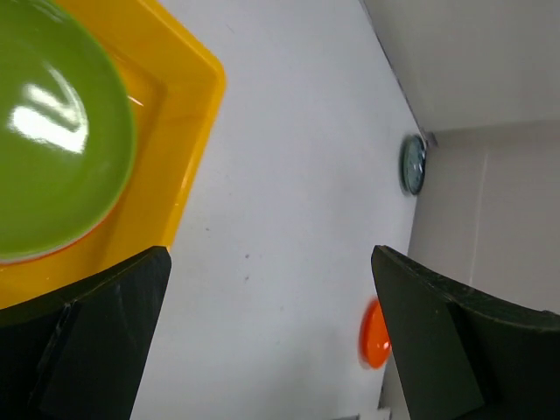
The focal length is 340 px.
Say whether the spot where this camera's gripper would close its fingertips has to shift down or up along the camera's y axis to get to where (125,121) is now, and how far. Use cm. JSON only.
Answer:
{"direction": "up", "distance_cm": 7.9}

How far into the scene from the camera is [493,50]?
2.142 ft

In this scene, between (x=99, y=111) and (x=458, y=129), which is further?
(x=458, y=129)

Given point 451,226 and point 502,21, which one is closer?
point 502,21

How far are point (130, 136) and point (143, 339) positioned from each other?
0.516ft

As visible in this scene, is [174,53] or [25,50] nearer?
[25,50]

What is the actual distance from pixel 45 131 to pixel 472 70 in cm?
78.7

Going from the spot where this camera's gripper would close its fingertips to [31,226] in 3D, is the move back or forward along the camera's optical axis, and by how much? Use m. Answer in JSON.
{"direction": "forward", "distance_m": 0.043}

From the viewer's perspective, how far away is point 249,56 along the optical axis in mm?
373

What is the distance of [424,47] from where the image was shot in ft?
2.269

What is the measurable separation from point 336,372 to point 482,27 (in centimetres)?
67.2

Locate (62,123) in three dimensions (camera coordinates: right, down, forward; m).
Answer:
(-0.134, -0.055, 0.206)

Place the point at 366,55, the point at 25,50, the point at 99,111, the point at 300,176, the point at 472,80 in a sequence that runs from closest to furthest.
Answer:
the point at 25,50 → the point at 99,111 → the point at 300,176 → the point at 366,55 → the point at 472,80

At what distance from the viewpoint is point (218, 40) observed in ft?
1.110

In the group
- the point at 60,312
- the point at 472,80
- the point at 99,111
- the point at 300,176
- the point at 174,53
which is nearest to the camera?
the point at 60,312

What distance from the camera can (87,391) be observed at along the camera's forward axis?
0.282 feet

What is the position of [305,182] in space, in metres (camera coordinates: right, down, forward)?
(0.032, -0.045, 0.477)

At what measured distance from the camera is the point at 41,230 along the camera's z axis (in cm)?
19.7

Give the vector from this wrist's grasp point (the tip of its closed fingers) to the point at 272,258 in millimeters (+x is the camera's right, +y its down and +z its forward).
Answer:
(-7, 39, 285)

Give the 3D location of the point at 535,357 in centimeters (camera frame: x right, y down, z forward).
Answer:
(3.9, 2.2, 5.3)

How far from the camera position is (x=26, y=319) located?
70 millimetres

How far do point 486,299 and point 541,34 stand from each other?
0.734m

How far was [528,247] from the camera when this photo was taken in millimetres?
801

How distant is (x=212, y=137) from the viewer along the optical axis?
343 millimetres

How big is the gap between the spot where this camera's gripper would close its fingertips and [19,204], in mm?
147

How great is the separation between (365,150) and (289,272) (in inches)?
11.14

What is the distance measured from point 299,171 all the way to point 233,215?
13.2cm
